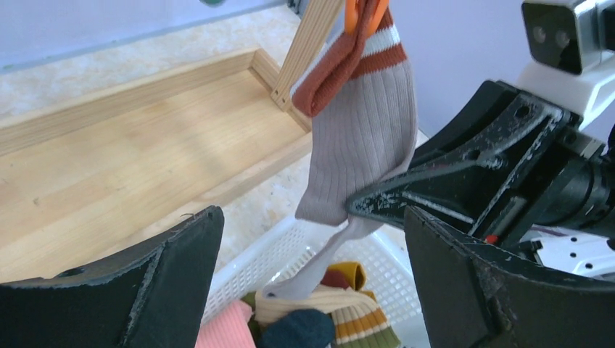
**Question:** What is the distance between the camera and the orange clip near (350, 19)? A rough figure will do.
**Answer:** about 13 cm

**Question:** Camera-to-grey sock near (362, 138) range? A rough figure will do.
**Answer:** about 18 cm

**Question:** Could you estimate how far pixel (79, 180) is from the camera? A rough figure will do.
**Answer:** about 43 cm

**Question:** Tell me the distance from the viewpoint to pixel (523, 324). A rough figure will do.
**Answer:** about 7 cm

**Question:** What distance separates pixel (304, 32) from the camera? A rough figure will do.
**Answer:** about 48 cm

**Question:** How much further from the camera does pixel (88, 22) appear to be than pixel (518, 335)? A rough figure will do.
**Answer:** about 47 cm

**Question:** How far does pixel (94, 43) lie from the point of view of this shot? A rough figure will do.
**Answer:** about 56 cm

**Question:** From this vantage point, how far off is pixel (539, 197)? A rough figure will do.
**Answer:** about 17 cm

